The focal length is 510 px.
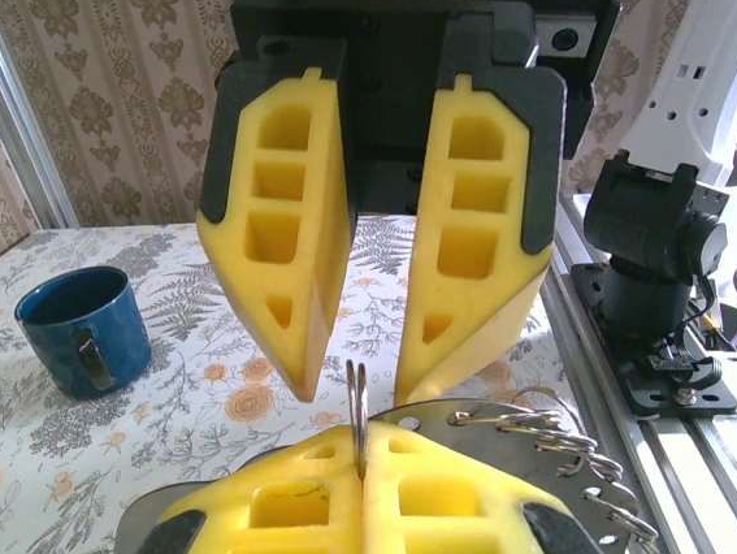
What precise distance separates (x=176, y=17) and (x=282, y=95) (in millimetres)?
640

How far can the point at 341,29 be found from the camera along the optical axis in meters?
0.12

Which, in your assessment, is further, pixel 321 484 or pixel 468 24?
pixel 468 24

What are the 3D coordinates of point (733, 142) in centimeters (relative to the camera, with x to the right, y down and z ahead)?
(24.8, -9.1, 34.5)

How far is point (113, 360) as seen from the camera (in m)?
0.41

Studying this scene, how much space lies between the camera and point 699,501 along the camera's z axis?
0.31m

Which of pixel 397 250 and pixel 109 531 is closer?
pixel 109 531

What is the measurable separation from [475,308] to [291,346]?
3.4 cm

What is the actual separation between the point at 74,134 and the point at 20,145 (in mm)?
77

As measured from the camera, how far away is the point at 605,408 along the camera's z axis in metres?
0.38

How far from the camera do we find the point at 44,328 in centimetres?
37.9

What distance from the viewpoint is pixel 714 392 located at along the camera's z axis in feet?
1.22

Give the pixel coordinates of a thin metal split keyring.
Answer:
(356, 401)

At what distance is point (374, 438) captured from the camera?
0.277 ft

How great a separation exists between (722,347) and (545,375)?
158 millimetres

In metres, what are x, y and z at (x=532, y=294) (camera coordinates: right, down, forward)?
(0.031, 0.003, 0.097)

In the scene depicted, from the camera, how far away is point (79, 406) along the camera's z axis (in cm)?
42.4

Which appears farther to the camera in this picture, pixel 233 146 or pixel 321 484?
pixel 233 146
